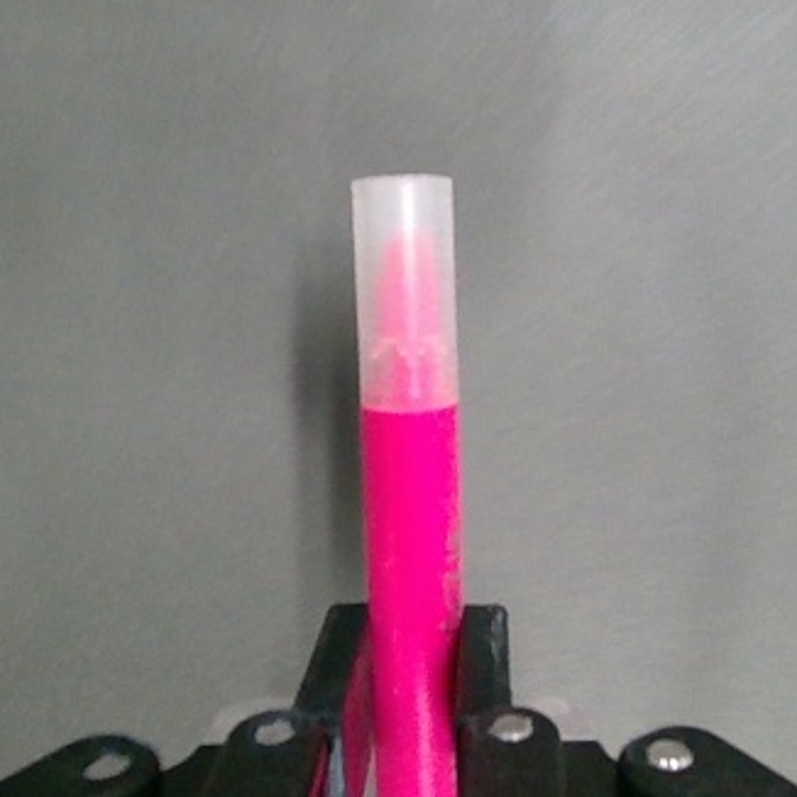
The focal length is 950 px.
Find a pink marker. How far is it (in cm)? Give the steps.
Position in the image: (404, 231)
Endpoints: (367, 550), (457, 547)
Apparent size = sqrt((457 - 367)^2 + (550 - 547)^2) = 90 px
Real size ≈ 1.4 cm
Distance from the camera = focal length * real size / apparent size = 950 * 1.4 / 90 = 14.8 cm
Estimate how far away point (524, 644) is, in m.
0.23
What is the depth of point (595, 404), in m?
0.22
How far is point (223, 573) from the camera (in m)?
0.22
